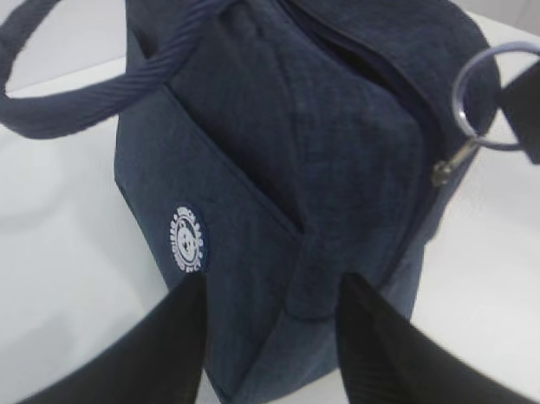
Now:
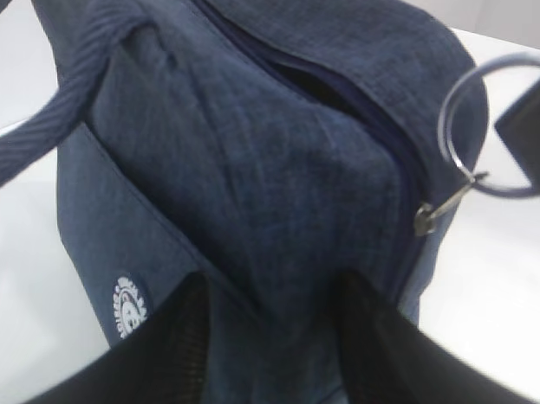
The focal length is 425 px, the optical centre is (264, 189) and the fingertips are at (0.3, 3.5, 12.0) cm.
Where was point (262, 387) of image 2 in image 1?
[295, 289]
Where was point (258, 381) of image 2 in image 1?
[292, 285]
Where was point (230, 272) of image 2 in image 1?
[278, 201]
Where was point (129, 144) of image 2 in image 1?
[199, 96]
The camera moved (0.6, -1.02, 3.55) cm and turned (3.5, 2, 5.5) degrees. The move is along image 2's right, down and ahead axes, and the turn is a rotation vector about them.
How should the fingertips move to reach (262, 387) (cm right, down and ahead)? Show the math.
In image 1: (295, 289)
Lens distortion: small
Without the rotation = (295, 289) rotated by (-3.5, -2, -5.5) degrees = (291, 314)
Parallax in y = 314 − 387 = -73 px
Pixels from centre = 314 − 189 = 125 px
Depth = (focal length × move down − pixels from centre × move ahead) ÷ parallax = (425 × (-1.02) − 125 × 3.55) ÷ (-73) = (-433.5 − 443.75) ÷ (-73) = -877.25 ÷ (-73) = 12.0 cm
Right of the camera = (x − centre x) × depth ÷ focal length = (262 − 264) × 12.0 ÷ 425 = -0.1 cm
Down from the camera = (y − centre y) × depth ÷ focal length = (387 − 189) × 12.0 ÷ 425 = 5.6 cm
From the fingertips = (right, down, depth) − fingertips = (-0.1, 5.6, 12.0) − (0.3, 3.5, 12.0) = (-0.4, 2.1, 0.0) cm
Between the fingers? no
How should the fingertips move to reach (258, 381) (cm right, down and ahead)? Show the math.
In image 1: (292, 285)
Lens distortion: small
Without the rotation = (292, 285) rotated by (-3.5, -2, -5.5) degrees = (288, 310)
Parallax in y = 310 − 381 = -71 px
Pixels from centre = 310 − 189 = 121 px
Depth = (focal length × move down − pixels from centre × move ahead) ÷ parallax = (425 × (-1.02) − 121 × 3.55) ÷ (-71) = (-433.5 − 429.55) ÷ (-71) = -863.05 ÷ (-71) = 12.2 cm
Right of the camera = (x − centre x) × depth ÷ focal length = (258 − 264) × 12.2 ÷ 425 = -0.2 cm
Down from the camera = (y − centre y) × depth ÷ focal length = (381 − 189) × 12.2 ÷ 425 = 5.5 cm
From the fingertips = (right, down, depth) − fingertips = (-0.2, 5.5, 12.2) − (0.3, 3.5, 12.0) = (-0.5, 2.0, 0.2) cm
Between the fingers? no
